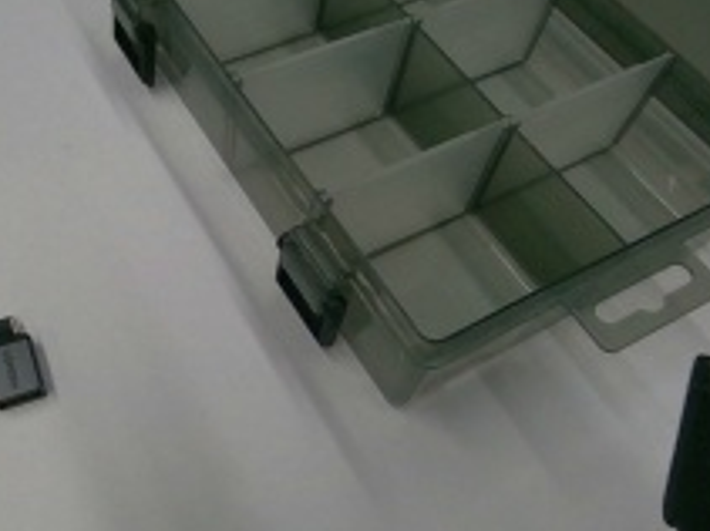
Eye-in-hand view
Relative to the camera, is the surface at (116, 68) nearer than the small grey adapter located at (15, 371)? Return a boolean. false
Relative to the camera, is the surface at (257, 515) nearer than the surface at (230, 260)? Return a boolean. true
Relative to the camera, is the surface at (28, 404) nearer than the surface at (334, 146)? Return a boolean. true
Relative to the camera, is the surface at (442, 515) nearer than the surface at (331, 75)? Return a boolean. true
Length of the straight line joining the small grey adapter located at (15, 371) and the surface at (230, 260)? approx 7.3cm
